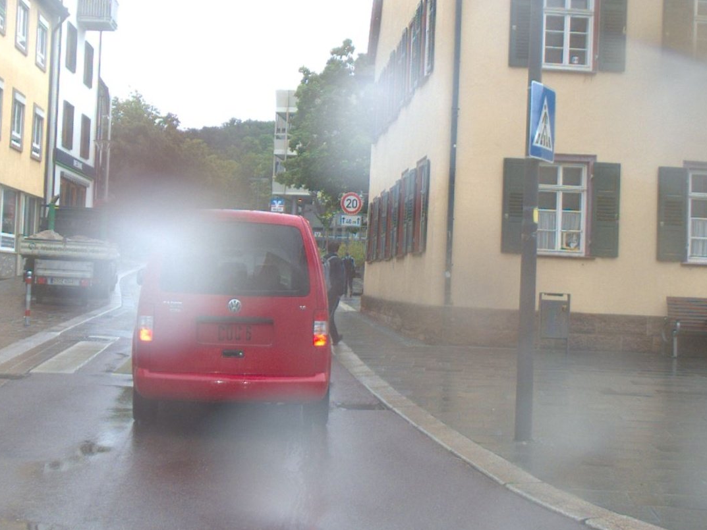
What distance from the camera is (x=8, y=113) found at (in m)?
34.9

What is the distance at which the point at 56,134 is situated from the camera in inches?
1633

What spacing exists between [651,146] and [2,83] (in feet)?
74.1

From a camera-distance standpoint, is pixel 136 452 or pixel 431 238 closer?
pixel 136 452

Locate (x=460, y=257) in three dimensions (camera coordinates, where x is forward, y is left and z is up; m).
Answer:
(18.25, -1.81, 0.13)

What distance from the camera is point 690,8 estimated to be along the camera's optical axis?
18.6m

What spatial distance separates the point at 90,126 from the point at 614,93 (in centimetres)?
3411

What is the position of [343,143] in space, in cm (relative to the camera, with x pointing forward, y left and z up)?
(3540, 35, 386)

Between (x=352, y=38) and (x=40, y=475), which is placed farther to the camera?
(x=352, y=38)

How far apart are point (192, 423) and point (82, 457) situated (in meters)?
1.15

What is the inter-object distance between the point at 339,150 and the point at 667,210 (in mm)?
17406

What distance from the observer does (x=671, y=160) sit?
18447 mm

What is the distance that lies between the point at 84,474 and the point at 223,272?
185 centimetres

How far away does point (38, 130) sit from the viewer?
39.7m

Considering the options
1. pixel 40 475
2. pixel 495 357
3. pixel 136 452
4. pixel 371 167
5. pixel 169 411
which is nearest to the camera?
pixel 40 475

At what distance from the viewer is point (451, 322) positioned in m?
18.1

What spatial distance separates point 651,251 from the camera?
1850 cm

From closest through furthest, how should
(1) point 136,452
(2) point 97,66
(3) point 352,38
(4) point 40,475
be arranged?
1. (4) point 40,475
2. (1) point 136,452
3. (3) point 352,38
4. (2) point 97,66

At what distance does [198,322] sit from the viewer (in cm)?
843

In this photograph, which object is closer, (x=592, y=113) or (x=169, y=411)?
(x=169, y=411)

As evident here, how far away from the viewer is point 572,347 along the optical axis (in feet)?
58.2

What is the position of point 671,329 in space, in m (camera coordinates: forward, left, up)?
(18.22, -5.31, -1.03)

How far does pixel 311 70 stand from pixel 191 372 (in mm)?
28492
